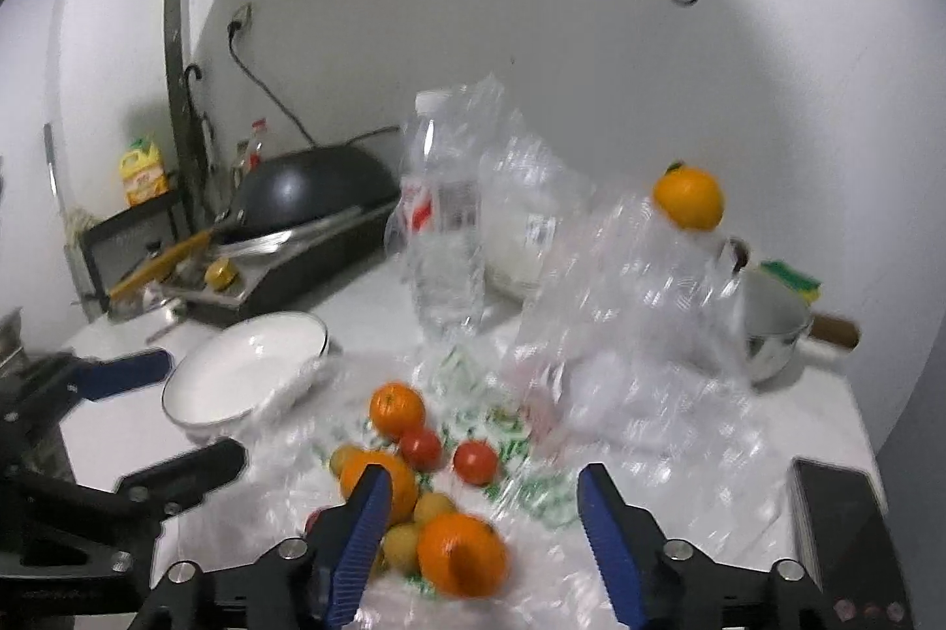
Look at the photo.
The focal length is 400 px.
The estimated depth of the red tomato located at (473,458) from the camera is 233 millimeters.
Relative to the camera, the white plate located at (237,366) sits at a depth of 358 millimeters.
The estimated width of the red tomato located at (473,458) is 27 millimeters.
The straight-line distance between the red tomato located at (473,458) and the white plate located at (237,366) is 281 millimeters.
